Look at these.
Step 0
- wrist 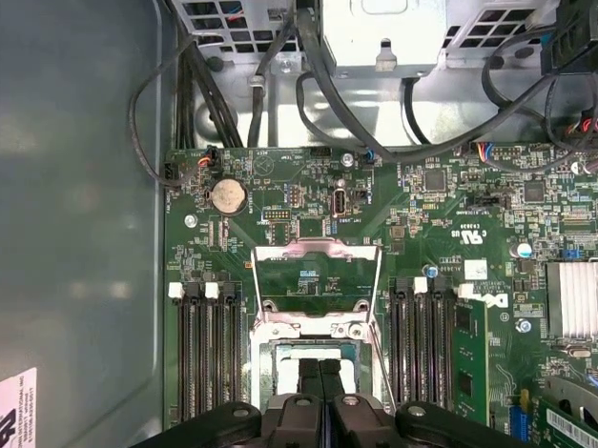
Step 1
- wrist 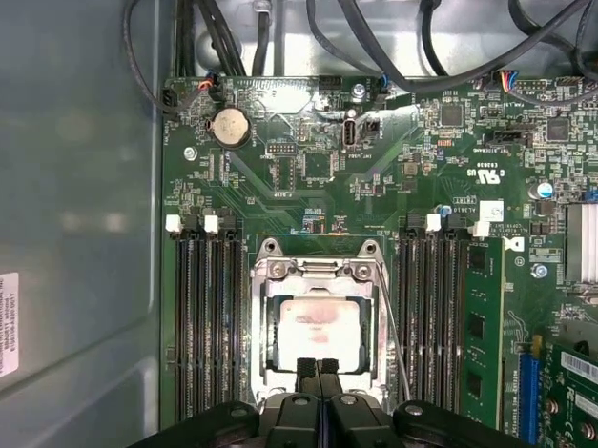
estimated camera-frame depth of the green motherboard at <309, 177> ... 21.2 cm.
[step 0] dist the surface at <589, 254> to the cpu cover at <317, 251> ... 15.9 cm.
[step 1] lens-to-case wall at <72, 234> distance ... 14.0 cm.
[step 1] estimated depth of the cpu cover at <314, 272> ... 20.6 cm.
